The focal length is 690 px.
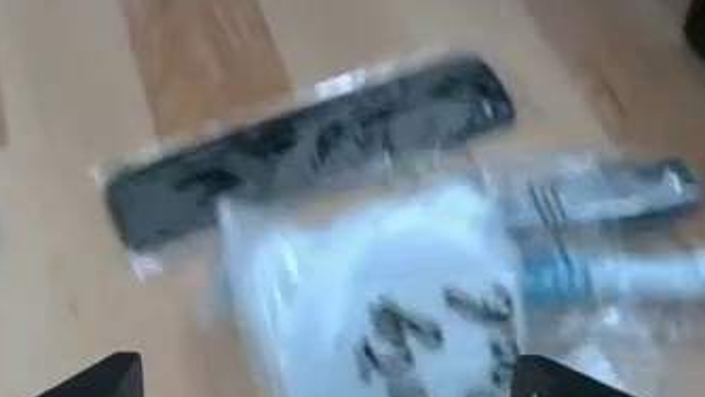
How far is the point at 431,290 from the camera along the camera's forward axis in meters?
0.15

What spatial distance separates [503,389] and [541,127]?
0.318 feet

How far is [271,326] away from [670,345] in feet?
0.35

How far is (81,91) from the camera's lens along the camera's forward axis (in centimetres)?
21.0

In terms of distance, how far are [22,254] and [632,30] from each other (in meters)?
0.21

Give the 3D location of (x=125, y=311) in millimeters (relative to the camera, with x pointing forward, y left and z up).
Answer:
(173, 60, -30)

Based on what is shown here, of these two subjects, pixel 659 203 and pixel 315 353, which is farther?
pixel 659 203

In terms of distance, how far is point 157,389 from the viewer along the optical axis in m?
0.16

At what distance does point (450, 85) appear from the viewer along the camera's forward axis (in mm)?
226

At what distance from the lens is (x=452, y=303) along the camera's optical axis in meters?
0.15

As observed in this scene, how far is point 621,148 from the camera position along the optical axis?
22.0cm

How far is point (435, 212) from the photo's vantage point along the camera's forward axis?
155mm

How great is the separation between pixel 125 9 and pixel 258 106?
0.06 metres

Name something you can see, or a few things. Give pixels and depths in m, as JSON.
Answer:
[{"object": "wrapped toothbrush", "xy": [655, 273], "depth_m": 0.188}, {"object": "white crinkly packet", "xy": [414, 372], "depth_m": 0.143}]

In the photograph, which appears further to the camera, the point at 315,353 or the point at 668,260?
the point at 668,260

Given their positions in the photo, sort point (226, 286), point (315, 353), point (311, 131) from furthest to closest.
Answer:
point (311, 131)
point (226, 286)
point (315, 353)

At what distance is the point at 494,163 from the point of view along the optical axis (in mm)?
212

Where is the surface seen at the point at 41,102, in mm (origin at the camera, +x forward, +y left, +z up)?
(206, 97, 30)
